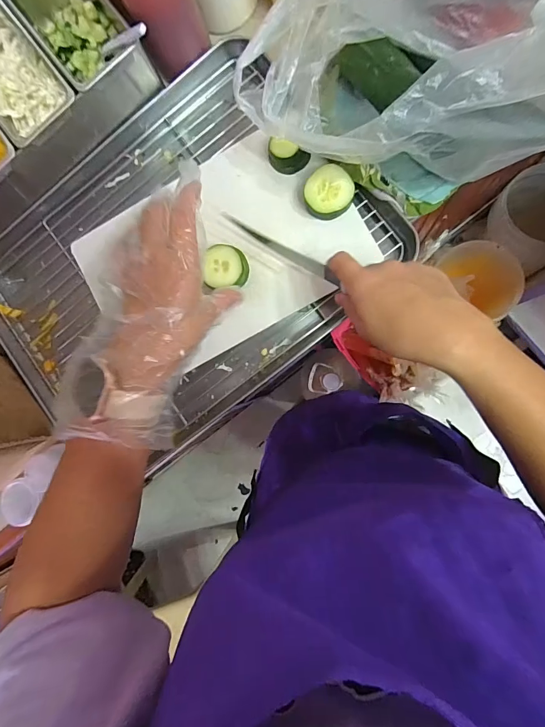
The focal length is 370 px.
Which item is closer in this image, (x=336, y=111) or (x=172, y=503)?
(x=336, y=111)

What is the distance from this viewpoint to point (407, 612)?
165 mm

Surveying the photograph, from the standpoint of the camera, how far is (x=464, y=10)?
0.875 ft

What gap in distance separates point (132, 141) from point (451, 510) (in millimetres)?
456

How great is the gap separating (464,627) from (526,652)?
2.2 centimetres

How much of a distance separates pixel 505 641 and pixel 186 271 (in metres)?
0.27

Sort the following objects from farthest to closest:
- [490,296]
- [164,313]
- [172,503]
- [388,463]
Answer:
[172,503], [490,296], [388,463], [164,313]

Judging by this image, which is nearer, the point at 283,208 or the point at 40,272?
the point at 283,208

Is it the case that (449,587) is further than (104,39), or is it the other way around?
(104,39)

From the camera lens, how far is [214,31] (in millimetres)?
395

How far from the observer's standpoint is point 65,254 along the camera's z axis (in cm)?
41.0

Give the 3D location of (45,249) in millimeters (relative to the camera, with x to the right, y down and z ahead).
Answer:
(-254, -127, 419)

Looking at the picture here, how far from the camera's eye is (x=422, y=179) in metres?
0.37

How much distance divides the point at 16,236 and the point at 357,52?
1.292 ft

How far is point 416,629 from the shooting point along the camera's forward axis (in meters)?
0.16

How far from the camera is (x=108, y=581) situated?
0.981 ft

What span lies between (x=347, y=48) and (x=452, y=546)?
408 millimetres

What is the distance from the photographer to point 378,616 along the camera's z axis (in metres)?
0.17

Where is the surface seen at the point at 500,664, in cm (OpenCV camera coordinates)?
(8.7, 11.4, 14.2)

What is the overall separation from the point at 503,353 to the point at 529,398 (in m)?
0.03

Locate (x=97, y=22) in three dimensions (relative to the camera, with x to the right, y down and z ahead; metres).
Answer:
(-0.170, -0.331, 0.364)

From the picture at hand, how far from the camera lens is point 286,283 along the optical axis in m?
0.37

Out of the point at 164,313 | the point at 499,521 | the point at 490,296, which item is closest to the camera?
the point at 499,521
